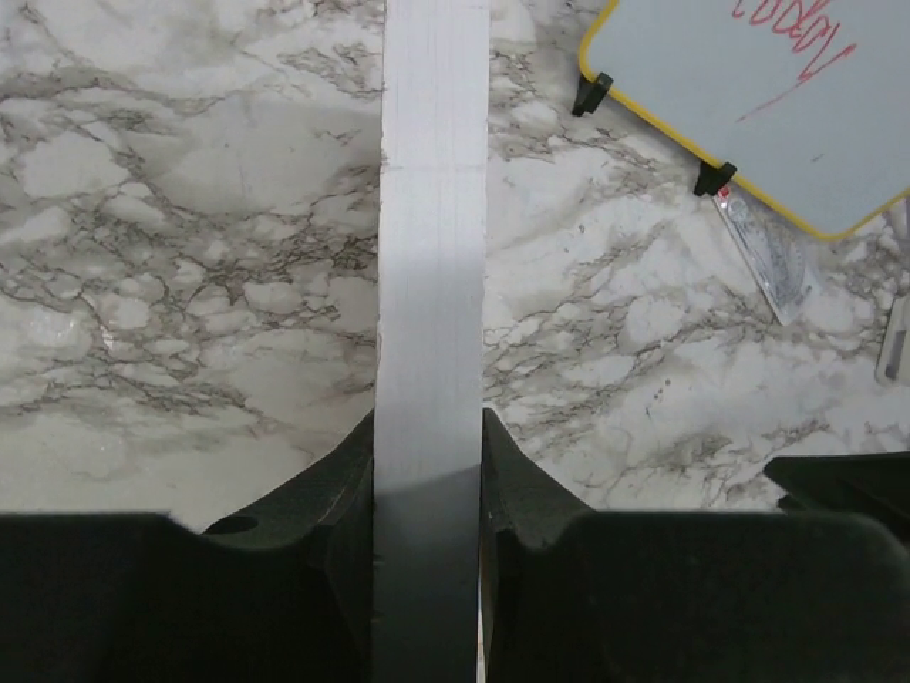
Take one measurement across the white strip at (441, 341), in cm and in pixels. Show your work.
True size ≈ 1.9 cm
Endpoints: (380, 340), (481, 342)
Size in pixels = √((481 − 380)² + (342 − 340)²) = 101 px
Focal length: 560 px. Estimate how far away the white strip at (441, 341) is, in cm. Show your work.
Depth = focal length × true size ÷ size in pixels = 560 × 1.9 ÷ 101 = 10.5 cm
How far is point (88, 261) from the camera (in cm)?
35.5
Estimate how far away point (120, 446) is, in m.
0.36
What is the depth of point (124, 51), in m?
0.36
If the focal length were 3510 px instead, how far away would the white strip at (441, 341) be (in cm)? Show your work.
Depth = focal length × true size ÷ size in pixels = 3510 × 1.9 ÷ 101 = 66.0 cm
